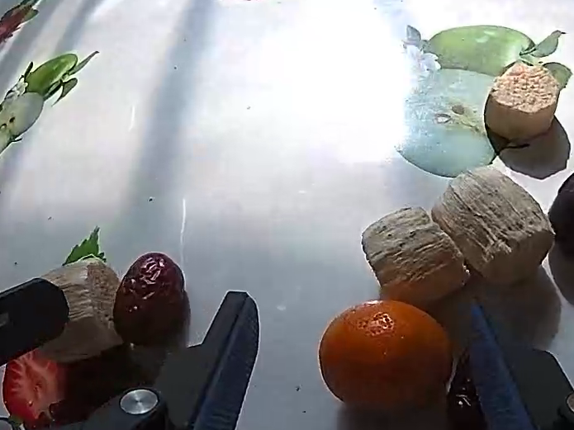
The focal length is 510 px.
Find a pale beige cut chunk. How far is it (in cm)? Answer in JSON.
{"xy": [417, 266], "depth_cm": 13.1}
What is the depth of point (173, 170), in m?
0.20
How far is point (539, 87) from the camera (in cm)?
17.3
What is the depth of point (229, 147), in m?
0.20
